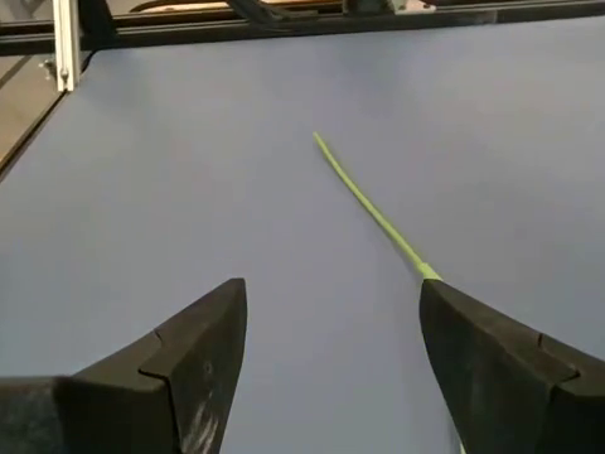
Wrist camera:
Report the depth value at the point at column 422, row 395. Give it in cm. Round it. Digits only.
23
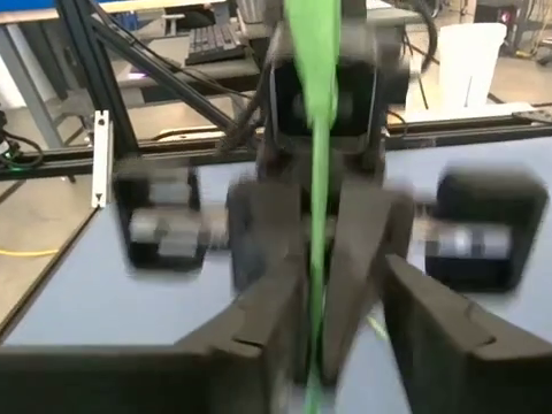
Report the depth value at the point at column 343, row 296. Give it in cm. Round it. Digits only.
12
